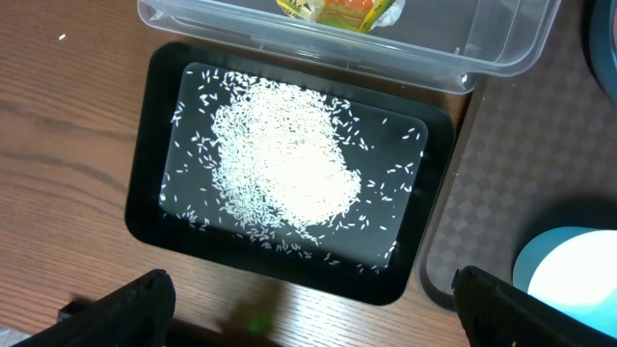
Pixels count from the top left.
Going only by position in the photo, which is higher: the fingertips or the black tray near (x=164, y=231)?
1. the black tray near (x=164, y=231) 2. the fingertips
1
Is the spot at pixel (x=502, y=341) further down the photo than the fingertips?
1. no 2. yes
2
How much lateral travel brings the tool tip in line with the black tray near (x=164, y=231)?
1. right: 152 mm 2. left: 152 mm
2
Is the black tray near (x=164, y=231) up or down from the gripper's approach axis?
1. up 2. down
2
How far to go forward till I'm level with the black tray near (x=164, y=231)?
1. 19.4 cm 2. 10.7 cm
1
